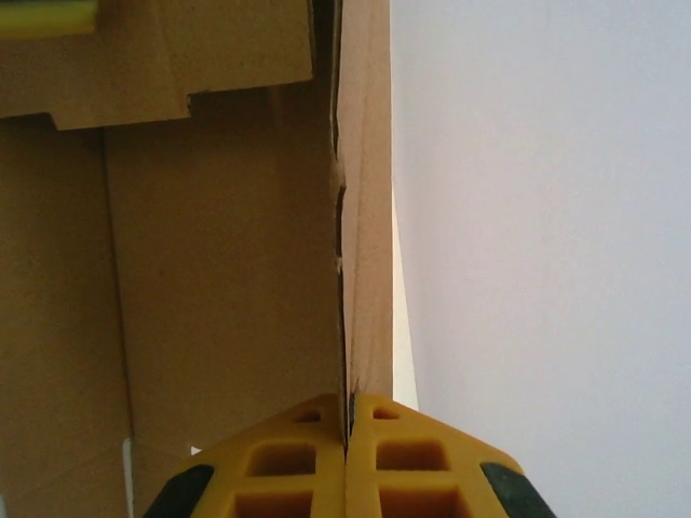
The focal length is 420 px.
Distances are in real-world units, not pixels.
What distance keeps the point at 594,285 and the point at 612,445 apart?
18.0 cm

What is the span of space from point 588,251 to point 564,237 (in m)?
0.023

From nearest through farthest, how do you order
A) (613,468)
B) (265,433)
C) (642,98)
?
(265,433) → (642,98) → (613,468)

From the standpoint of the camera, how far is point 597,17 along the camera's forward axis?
0.973 ft

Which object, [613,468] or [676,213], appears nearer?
[676,213]

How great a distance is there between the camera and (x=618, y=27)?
0.294 m

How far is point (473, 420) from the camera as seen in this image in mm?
486

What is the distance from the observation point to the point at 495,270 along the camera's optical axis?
40.2 cm

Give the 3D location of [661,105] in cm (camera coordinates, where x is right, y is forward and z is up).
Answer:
(22.6, 30.1, 11.0)

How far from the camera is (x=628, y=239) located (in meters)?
0.343

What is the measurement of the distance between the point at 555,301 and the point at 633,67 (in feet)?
0.653

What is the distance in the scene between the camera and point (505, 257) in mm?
393

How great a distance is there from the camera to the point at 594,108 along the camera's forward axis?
31.9cm

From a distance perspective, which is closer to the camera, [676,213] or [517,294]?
[676,213]

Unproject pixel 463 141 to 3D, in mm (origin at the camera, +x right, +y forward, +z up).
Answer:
(101, 368, 102)

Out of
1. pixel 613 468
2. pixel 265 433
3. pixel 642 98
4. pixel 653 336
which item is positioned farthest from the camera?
pixel 613 468

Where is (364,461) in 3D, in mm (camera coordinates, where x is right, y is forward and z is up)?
(2, 61, -29)

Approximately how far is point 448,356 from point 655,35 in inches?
13.07

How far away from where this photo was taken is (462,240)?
404mm

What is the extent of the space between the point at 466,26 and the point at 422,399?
15.54 inches

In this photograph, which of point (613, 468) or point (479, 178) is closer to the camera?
point (479, 178)

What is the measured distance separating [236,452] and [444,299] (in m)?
0.393

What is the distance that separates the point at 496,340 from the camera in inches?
16.98
